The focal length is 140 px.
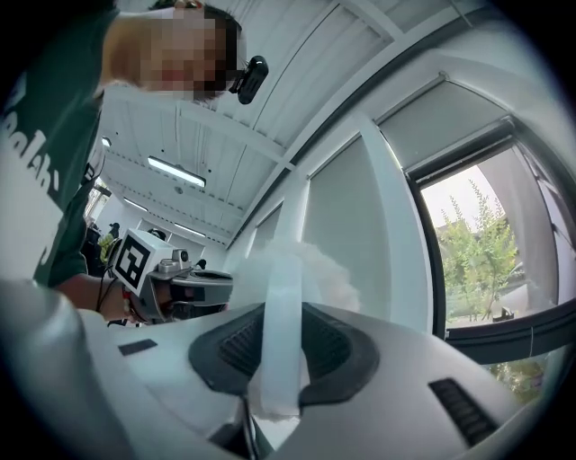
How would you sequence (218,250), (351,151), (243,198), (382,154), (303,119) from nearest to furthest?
1. (382,154)
2. (351,151)
3. (303,119)
4. (243,198)
5. (218,250)

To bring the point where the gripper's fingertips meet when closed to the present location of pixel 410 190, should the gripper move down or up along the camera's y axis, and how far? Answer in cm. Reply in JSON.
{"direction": "up", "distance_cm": 27.5}

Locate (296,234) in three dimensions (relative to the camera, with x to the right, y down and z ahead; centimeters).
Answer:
(7.1, 1.9, 120.0)

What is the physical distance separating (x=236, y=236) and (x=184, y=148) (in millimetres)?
2875

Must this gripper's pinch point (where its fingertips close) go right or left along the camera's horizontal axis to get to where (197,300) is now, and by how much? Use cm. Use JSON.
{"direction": "left", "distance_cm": 11.4}

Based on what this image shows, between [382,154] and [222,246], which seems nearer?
[382,154]

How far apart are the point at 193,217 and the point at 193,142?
2.934 meters

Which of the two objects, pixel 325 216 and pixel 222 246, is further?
pixel 222 246

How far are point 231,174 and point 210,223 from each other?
2508mm

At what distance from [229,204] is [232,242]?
83.61 inches

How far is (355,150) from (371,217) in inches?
27.11

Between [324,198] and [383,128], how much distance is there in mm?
761

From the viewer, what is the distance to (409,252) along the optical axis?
288mm

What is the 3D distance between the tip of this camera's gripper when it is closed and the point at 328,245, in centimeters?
81.7

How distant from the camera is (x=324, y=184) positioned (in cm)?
120.9

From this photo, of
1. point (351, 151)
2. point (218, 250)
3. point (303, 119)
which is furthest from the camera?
point (218, 250)

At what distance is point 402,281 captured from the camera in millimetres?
275

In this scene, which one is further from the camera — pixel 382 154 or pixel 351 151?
pixel 351 151

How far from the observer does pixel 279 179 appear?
2011mm

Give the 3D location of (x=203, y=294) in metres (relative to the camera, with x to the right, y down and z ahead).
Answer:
(-0.111, 0.081, 0.153)

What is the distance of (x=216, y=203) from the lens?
2.757 meters

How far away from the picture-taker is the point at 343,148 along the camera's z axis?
1106 mm

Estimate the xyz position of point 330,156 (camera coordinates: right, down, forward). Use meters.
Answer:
(0.422, -0.762, 1.228)

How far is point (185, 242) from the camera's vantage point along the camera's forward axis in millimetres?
4995

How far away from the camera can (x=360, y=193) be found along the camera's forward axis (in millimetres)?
788

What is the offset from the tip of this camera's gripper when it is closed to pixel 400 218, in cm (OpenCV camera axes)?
(34.3, -9.5, 23.7)

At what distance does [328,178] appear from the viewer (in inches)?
46.54
